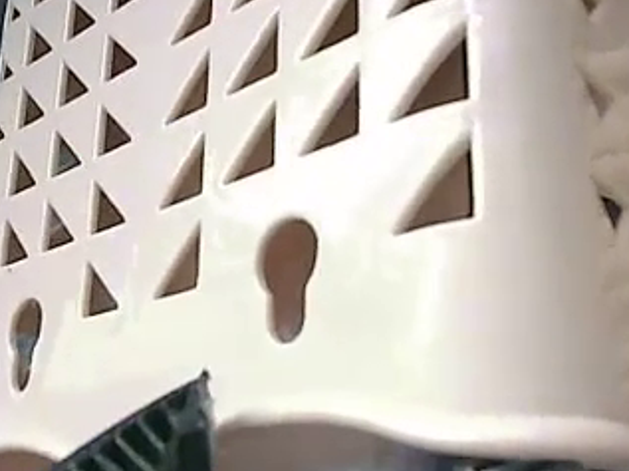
Let me know the depth of the spot at pixel (618, 273).
A. 124 millimeters
B. 83 millimeters

A. 124 millimeters

Estimate the camera's range to the spot at pixel (453, 414).
A. 62 millimeters
B. 113 millimeters
C. 209 millimeters

B. 113 millimeters

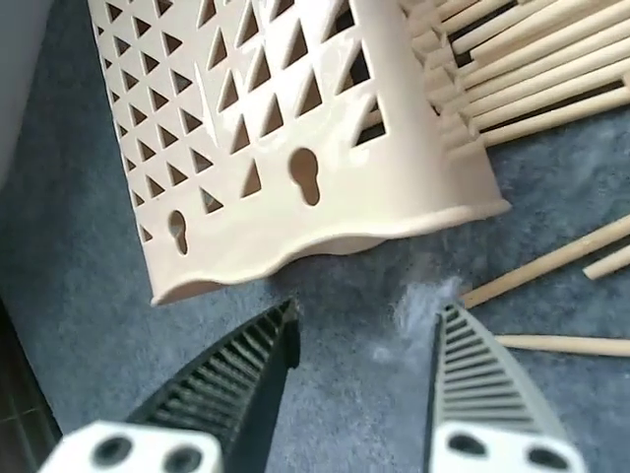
Let me know the depth of the spot at pixel (363, 309).
A. 229 millimeters
B. 143 millimeters
C. 588 millimeters
D. 367 millimeters

A. 229 millimeters

Estimate the camera's range to the spot at pixel (38, 381).
A. 243 millimeters
B. 527 millimeters
C. 112 millimeters
D. 52 millimeters

B. 527 millimeters

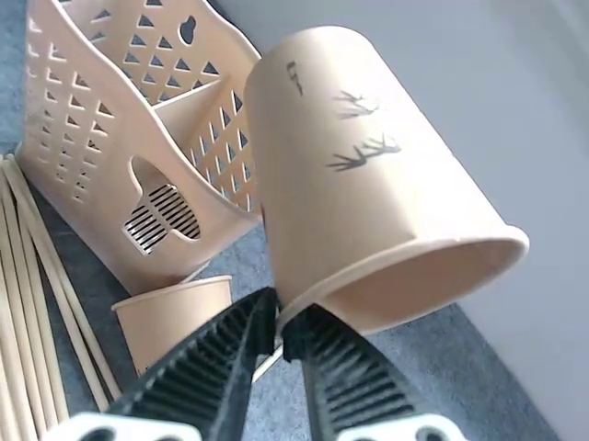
Let me know the depth of the spot at pixel (190, 50).
A. 232 millimeters
B. 402 millimeters
C. 134 millimeters

A. 232 millimeters

Estimate the camera's range to the spot at pixel (321, 178).
A. 255 millimeters
B. 110 millimeters
C. 389 millimeters
D. 167 millimeters

B. 110 millimeters

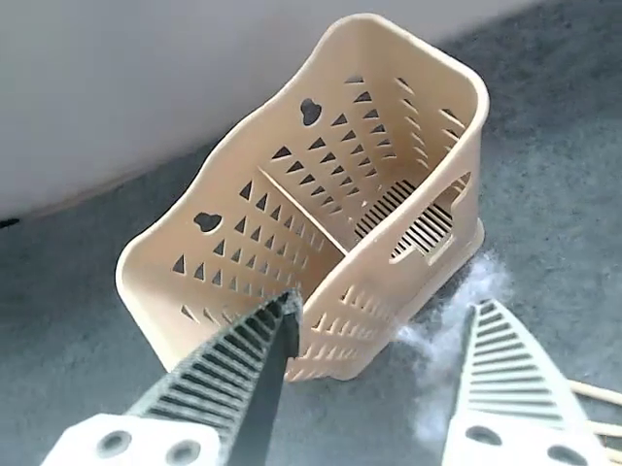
Let me know the depth of the spot at pixel (31, 263).
A. 876 millimeters
B. 1755 millimeters
C. 3517 millimeters
D. 437 millimeters

D. 437 millimeters

Estimate the camera's range to the spot at pixel (251, 378).
A. 96 millimeters
B. 201 millimeters
C. 420 millimeters

A. 96 millimeters

